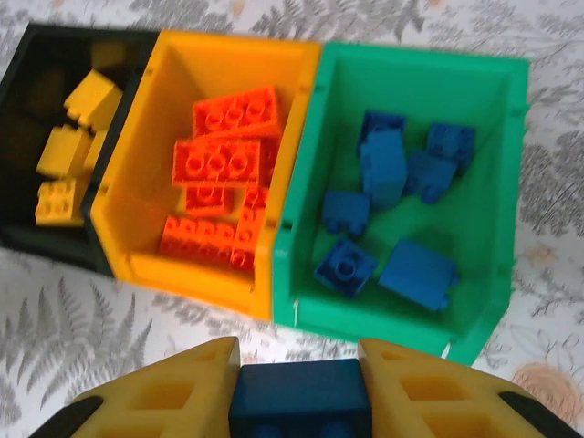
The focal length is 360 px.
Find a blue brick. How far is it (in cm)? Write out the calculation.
Pixel: (416, 273)
Endpoints: (389, 259), (447, 288)
Span in the image = √((447 − 389)² + (288 − 259)²) = 65 px
Physical span ≈ 3.9 cm
Distance = focal length × physical span ÷ span in the image = 360 × 3.9 ÷ 65 = 21.6 cm
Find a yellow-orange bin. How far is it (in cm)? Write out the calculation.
Pixel: (192, 67)
Endpoints: (175, 292), (223, 36)
Span in the image = √((223 − 175)² + (292 − 36)²) = 260 px
Physical span ≈ 17.9 cm
Distance = focal length × physical span ÷ span in the image = 360 × 17.9 ÷ 260 = 24.8 cm
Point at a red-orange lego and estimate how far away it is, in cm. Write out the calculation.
Pixel: (248, 114)
Endpoints: (193, 116), (280, 111)
Span in the image = √((280 − 193)² + (116 − 111)²) = 87 px
Physical span ≈ 6.6 cm
Distance = focal length × physical span ÷ span in the image = 360 × 6.6 ÷ 87 = 27.3 cm
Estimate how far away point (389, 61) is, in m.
0.216
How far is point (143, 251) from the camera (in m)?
0.265
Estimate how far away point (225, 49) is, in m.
0.242
